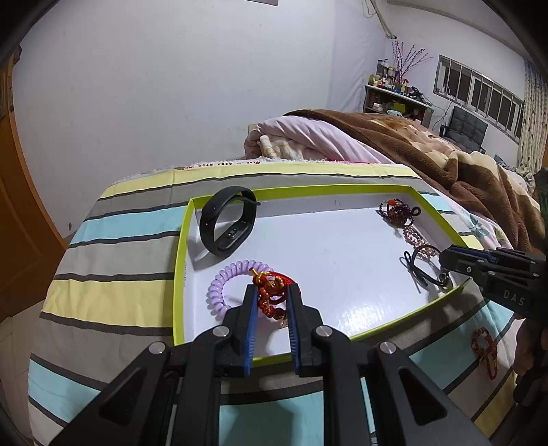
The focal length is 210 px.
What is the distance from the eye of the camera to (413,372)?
0.045 m

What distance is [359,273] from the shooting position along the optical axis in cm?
17.2

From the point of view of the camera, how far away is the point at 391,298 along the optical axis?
152mm

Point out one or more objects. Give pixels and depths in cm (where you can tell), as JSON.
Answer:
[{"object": "striped bedcover", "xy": [113, 254], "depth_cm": 17.5}, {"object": "red knotted cord bracelet", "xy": [274, 292]}, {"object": "black fitness band", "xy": [228, 225]}, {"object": "lilac spiral hair tie", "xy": [220, 283]}]

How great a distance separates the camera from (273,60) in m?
1.002

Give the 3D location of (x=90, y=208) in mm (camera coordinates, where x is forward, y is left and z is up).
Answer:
(830, 982, 149)

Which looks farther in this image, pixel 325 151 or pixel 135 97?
pixel 135 97

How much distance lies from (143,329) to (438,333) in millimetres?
242

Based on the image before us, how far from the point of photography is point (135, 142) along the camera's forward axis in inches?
32.99

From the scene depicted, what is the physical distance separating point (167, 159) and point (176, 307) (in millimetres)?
1142

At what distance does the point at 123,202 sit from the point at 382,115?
1.106 m

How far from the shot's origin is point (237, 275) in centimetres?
16.6

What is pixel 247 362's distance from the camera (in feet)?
0.205

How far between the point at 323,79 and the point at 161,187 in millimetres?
1703

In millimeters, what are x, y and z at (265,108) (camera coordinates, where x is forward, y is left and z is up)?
(1217, 35, 842)

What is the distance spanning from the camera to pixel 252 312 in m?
0.090

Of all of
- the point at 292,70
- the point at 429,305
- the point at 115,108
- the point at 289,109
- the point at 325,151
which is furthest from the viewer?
the point at 289,109

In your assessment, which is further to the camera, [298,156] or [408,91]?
[408,91]
